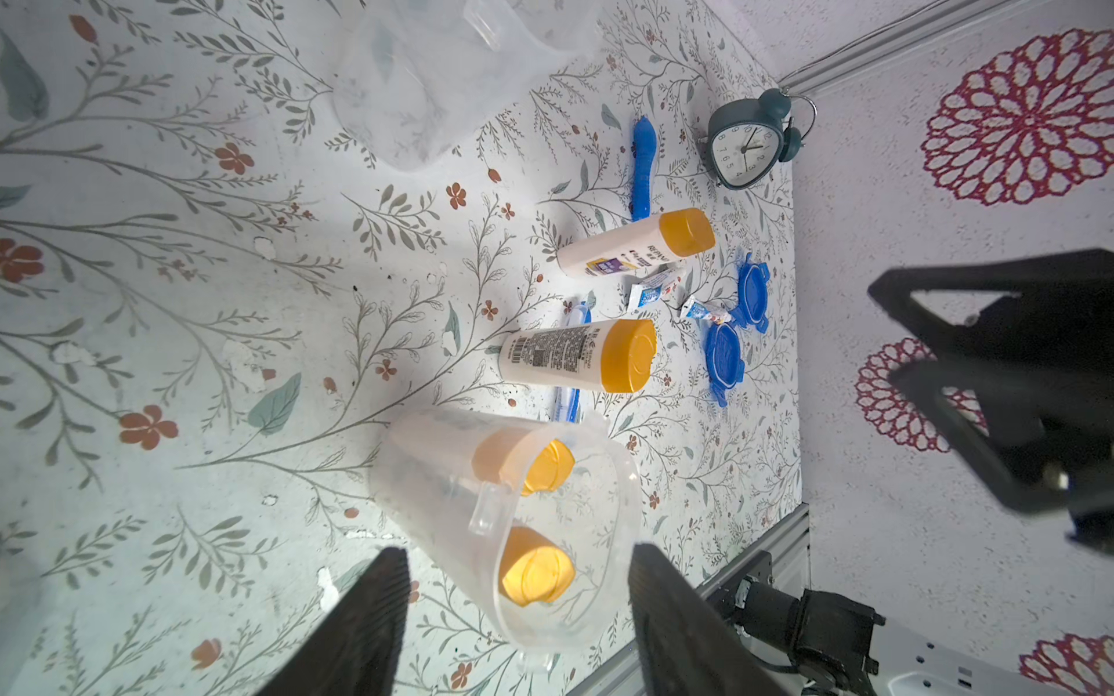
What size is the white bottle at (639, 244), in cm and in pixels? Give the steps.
True span ≈ 11.5 cm
Endpoints: (559, 265), (710, 226)
Span in the image = √((710 - 559)² + (265 - 226)²) = 156 px
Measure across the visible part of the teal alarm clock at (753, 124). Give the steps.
True span ≈ 8.8 cm
Endpoints: (737, 100), (777, 162)
Span in the image = √((777 - 737)² + (162 - 100)²) = 74 px
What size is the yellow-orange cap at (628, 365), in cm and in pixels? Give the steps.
True span ≈ 3.8 cm
Endpoints: (628, 319), (628, 392)
Span in the image = 392 - 319 = 73 px
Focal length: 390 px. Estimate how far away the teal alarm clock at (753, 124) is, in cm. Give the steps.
Distance from the camera = focal length × true span / span in the image = 390 × 8.8 / 74 = 46.4 cm
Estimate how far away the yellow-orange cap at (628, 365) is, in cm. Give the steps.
Distance from the camera = focal length × true span / span in the image = 390 × 3.8 / 73 = 20.3 cm
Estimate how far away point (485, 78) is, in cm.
15.7
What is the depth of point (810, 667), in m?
0.45
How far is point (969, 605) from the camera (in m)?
0.58
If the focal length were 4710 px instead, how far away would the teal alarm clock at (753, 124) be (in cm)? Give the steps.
Distance from the camera = focal length × true span / span in the image = 4710 × 8.8 / 74 = 560.1 cm
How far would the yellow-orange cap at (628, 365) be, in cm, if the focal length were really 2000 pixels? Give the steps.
Distance from the camera = focal length × true span / span in the image = 2000 × 3.8 / 73 = 104.1 cm
